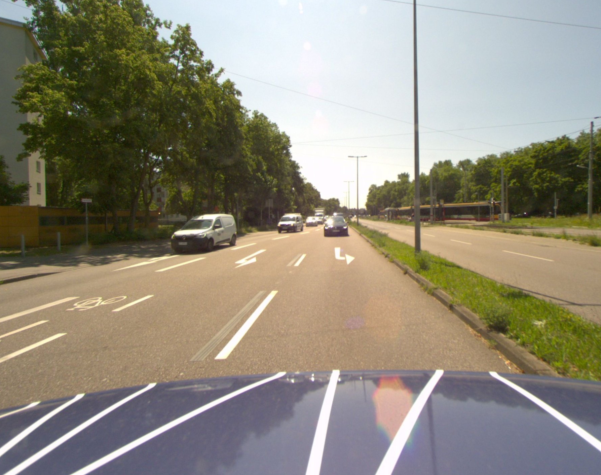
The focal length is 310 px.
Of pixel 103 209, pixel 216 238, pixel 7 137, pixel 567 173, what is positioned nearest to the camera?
pixel 216 238

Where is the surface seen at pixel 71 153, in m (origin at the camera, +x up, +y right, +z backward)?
(4.48, -11.83, -17.42)

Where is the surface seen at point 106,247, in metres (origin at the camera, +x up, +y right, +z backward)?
(-0.49, -10.53, -18.47)

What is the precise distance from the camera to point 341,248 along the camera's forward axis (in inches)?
594

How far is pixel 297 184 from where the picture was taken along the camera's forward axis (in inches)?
2770

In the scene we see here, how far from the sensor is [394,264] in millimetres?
9246

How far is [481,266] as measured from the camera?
890cm

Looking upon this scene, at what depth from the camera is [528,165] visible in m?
59.3

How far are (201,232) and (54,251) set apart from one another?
26.3ft

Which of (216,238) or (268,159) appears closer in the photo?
(216,238)

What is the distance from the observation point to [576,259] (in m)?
9.78

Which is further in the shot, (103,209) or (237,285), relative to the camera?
(103,209)

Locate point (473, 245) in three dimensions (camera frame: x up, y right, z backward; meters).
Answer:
(-0.41, 9.17, -15.18)

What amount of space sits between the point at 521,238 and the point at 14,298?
74.7 feet

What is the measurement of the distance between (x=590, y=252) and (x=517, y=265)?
6.00m

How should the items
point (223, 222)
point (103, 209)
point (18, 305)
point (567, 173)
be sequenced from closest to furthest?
1. point (18, 305)
2. point (223, 222)
3. point (103, 209)
4. point (567, 173)

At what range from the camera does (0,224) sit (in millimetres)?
18825

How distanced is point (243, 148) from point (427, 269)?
2818 centimetres

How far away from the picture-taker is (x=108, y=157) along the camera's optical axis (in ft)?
56.2

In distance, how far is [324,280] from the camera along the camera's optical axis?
26.1ft

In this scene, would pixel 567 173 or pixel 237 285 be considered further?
pixel 567 173

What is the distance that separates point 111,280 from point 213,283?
3.45m

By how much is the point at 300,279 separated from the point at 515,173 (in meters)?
75.7
